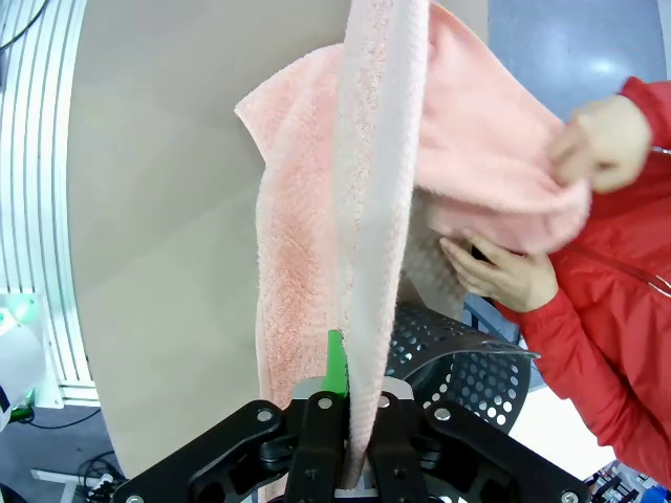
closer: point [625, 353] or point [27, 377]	Point [625, 353]
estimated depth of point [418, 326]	46 cm
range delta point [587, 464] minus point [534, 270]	60 cm
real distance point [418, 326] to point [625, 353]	29 cm
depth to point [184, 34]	39 cm
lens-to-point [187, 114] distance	42 cm
